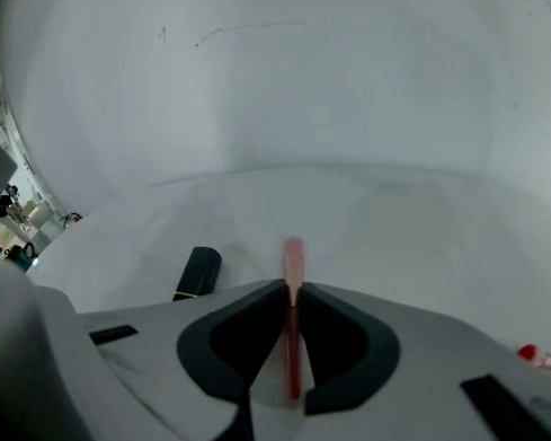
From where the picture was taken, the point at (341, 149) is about 19.2 cm away.
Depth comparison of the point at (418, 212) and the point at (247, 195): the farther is the point at (247, 195).
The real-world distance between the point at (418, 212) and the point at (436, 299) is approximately 8.6 cm.
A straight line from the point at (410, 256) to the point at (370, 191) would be 8.1 cm long.
